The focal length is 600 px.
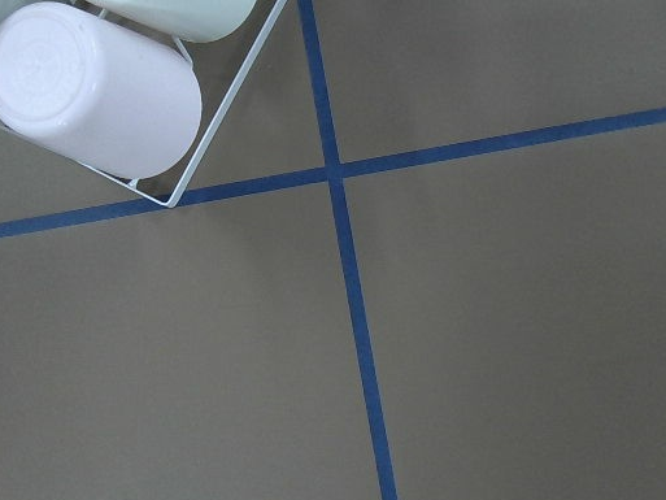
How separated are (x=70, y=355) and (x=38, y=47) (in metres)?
0.230

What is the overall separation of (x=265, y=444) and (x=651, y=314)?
10.45 inches

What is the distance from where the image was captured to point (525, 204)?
15.75 inches

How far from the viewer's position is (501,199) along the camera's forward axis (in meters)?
0.401

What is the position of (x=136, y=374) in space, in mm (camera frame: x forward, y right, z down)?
(405, -132, 84)

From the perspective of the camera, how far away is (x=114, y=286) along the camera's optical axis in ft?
1.339

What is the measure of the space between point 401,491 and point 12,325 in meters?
0.284

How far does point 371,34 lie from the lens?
0.408m

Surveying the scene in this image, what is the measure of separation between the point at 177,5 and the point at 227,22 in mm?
41

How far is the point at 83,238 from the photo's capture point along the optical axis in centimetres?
41.0

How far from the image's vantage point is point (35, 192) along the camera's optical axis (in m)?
0.412

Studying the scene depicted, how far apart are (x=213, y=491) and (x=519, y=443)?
8.00 inches

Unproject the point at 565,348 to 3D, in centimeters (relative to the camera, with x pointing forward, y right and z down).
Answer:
(39.6, 15.1, 6.4)

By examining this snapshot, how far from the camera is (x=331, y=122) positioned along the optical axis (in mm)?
407

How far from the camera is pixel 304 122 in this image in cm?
40.8

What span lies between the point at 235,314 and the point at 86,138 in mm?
175

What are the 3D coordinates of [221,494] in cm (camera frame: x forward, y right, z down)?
(40.1, -7.4, 16.1)

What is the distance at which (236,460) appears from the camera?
0.401m
